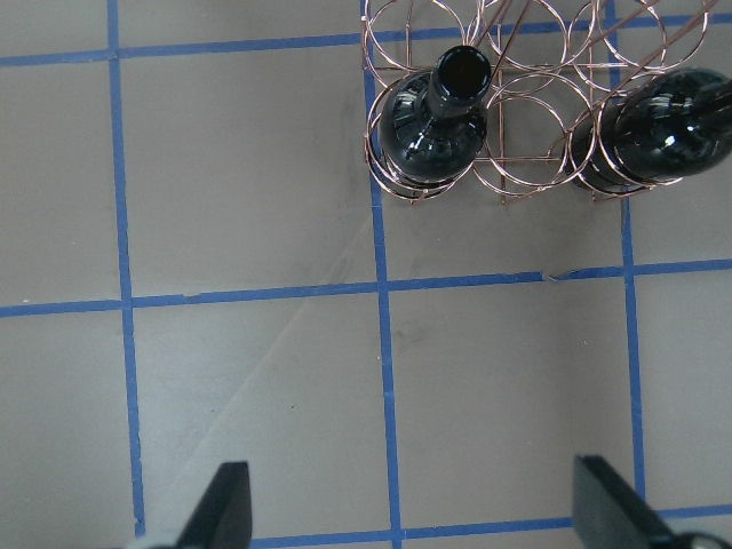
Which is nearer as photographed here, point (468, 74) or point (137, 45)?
point (468, 74)

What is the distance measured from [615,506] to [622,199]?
44.7 centimetres

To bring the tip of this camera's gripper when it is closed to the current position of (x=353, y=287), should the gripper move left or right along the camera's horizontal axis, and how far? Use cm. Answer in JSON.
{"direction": "left", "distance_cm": 2.9}

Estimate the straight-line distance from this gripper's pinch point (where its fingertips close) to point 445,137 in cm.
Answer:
21.9

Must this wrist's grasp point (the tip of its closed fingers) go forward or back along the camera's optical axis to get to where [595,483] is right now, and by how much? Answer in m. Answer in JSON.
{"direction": "back", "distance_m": 0.028}

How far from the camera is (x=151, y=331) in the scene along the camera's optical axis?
50.3 cm

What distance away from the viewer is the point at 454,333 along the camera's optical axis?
506mm

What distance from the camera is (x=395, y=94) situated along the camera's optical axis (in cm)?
34.6

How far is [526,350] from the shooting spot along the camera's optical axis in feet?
1.66

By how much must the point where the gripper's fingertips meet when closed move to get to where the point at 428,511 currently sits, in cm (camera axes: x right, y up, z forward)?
(4.3, -17.1, 34.7)

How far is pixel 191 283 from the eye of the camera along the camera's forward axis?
1.651 ft

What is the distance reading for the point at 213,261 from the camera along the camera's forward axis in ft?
1.65

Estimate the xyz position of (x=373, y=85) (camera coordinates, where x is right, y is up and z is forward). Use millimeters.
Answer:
(1, 177, 504)

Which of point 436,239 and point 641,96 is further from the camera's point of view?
point 436,239

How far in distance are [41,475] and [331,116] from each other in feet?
1.45

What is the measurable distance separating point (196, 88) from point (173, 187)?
9.6cm

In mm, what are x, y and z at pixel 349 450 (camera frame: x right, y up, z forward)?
(-22, -171, 505)

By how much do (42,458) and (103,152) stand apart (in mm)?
297

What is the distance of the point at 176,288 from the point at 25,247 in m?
0.15

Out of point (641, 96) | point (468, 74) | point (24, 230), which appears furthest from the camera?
point (24, 230)

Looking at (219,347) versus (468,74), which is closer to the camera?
(468,74)

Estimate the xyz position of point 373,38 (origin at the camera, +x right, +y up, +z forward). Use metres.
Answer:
(0.001, 0.220, 0.498)

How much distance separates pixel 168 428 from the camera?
504 millimetres

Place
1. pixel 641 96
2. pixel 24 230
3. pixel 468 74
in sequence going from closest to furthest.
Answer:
pixel 468 74, pixel 641 96, pixel 24 230

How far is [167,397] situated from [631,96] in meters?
0.47

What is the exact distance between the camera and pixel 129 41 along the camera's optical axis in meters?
0.50

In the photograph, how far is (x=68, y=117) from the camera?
50.1cm
